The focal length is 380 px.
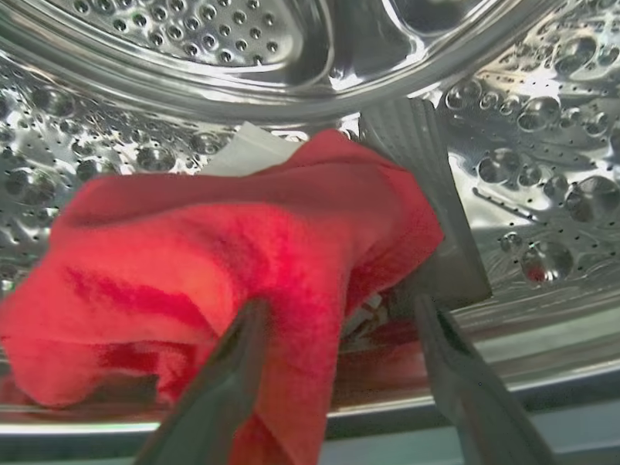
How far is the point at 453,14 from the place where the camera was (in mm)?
242

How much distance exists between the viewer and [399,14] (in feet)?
0.818

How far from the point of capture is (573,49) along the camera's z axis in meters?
0.209

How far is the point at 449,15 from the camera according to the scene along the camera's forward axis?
9.56 inches

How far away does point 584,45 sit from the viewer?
8.09 inches
